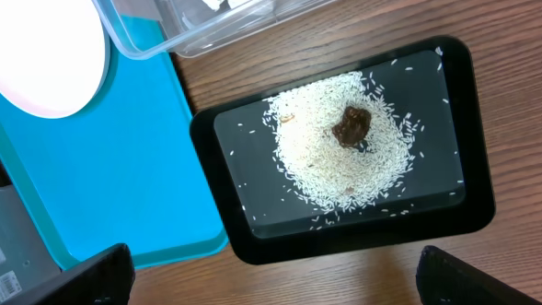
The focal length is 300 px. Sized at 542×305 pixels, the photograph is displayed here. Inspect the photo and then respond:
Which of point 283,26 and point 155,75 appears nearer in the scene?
point 283,26

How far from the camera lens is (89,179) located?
1.345 ft

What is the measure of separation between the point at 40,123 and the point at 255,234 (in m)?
0.326

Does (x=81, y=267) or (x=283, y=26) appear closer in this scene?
(x=81, y=267)

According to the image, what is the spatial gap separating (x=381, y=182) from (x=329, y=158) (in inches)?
2.43

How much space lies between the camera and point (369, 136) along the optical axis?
12.33 inches

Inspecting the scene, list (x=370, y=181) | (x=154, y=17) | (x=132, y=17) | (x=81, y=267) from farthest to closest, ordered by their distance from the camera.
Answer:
(x=370, y=181) > (x=154, y=17) > (x=132, y=17) > (x=81, y=267)

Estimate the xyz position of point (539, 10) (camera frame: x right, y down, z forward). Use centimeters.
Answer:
(23.5, -12.4, 25.7)

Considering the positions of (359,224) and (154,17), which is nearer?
(154,17)

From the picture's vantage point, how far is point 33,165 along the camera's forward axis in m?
0.424

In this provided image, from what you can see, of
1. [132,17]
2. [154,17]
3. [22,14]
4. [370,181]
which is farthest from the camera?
[22,14]

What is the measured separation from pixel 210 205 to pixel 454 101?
295 millimetres

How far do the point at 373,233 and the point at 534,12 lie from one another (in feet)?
0.836

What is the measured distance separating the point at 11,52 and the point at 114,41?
242 millimetres

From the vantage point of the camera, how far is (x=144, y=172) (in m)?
0.388

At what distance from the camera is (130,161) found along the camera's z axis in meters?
0.388

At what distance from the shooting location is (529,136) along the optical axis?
28.4cm

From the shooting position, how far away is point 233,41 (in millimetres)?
321

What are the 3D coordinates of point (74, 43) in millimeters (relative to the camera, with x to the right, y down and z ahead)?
(-233, -129, 354)

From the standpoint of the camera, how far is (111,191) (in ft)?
1.338

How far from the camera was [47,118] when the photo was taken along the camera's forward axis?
39.8 cm

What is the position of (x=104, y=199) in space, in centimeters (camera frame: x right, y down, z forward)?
(-23.1, 6.5, 41.4)

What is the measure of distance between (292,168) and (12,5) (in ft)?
1.268
